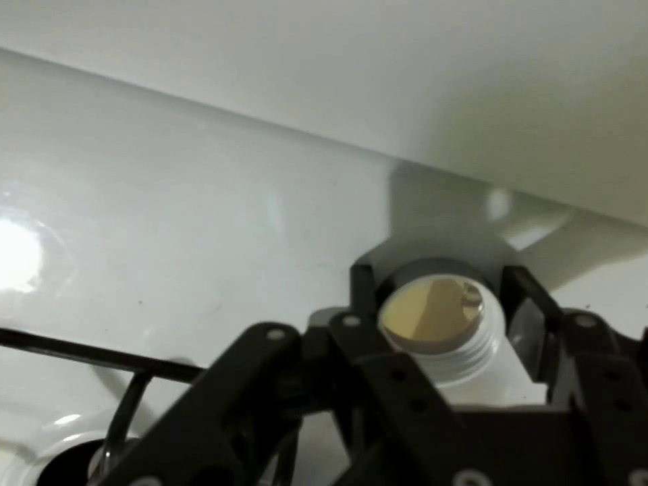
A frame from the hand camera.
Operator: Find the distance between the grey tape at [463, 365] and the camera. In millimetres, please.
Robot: ~173 mm
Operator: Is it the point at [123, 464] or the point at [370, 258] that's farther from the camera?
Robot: The point at [370, 258]
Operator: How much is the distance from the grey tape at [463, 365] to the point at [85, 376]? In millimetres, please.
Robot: ~160 mm
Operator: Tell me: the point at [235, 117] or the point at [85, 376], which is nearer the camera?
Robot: The point at [235, 117]
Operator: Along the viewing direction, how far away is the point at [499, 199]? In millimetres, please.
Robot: ~156 mm
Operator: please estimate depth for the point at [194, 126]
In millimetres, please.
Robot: ~148 mm
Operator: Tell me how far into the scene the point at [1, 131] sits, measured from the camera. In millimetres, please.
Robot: ~150 mm
